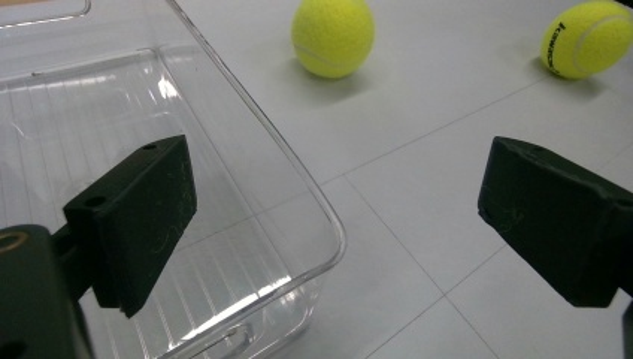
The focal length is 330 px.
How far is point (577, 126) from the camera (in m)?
0.278
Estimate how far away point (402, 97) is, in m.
0.270
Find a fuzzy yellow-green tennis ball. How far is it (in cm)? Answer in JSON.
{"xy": [333, 23], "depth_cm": 22.8}
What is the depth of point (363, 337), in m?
0.153
